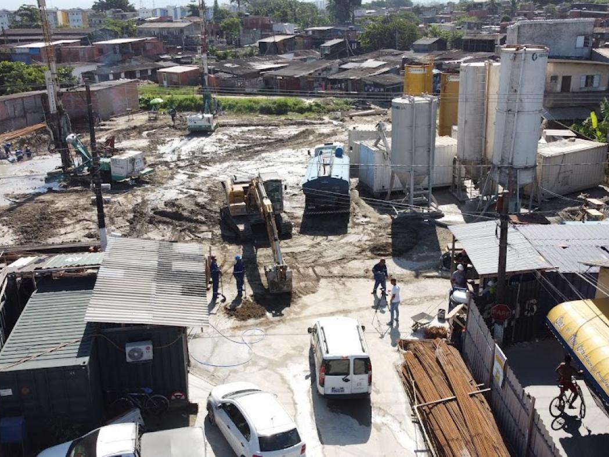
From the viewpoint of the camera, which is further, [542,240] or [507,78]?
[507,78]

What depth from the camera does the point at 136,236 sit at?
1033 inches

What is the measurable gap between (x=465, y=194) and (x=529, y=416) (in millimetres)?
19756

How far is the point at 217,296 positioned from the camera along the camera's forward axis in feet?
65.8

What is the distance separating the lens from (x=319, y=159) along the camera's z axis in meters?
29.8

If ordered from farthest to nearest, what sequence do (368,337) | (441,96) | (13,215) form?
(441,96) → (13,215) → (368,337)

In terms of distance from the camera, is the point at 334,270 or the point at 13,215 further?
the point at 13,215

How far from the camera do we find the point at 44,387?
12047mm

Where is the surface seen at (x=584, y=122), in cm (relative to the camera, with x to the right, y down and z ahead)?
(1891, -718, 4056)

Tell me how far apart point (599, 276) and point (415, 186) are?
572 inches

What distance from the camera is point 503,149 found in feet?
85.4

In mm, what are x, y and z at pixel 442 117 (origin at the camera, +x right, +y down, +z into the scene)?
(8199, -6587, 35427)

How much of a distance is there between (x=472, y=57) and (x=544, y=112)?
26.5 m

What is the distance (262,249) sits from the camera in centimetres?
2440

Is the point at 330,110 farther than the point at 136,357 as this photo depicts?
Yes

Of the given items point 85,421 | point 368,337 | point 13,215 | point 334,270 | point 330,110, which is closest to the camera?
point 85,421

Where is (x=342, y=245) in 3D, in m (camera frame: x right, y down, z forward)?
(1.59, 0.72, 24.67)

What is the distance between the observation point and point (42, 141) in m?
45.3

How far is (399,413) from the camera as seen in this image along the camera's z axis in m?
13.8

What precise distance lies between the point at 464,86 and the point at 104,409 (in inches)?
887

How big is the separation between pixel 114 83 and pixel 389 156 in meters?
36.7

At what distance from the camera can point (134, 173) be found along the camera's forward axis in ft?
111

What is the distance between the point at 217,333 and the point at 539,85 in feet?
56.3
